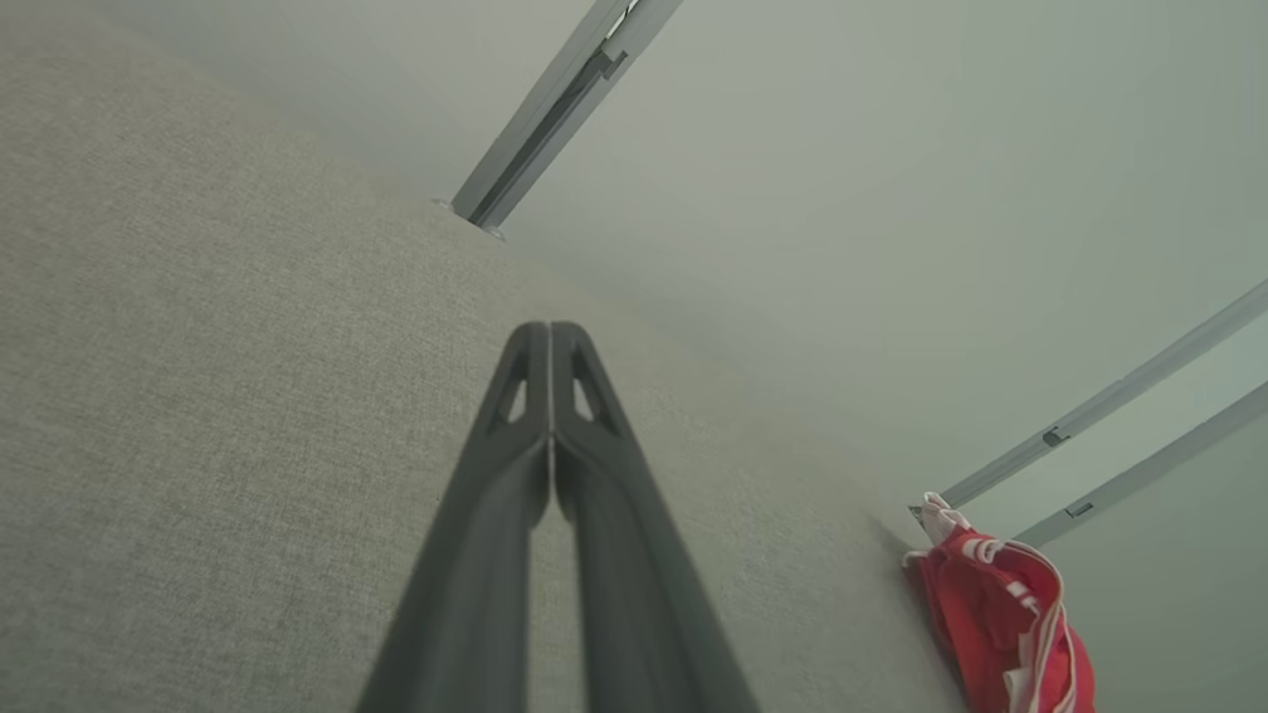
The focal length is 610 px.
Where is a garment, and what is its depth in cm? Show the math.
Position in the image: (988, 581)
Endpoints: (939, 640), (1062, 583)
Apparent size = sqrt((1062 - 939)^2 + (640 - 583)^2) = 136 px
Real size: about 9.5 cm
Distance = focal length * real size / apparent size = 610 * 9.5 / 136 = 42.6 cm
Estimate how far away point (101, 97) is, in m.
0.291
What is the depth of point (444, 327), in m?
0.327
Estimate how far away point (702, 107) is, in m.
0.722
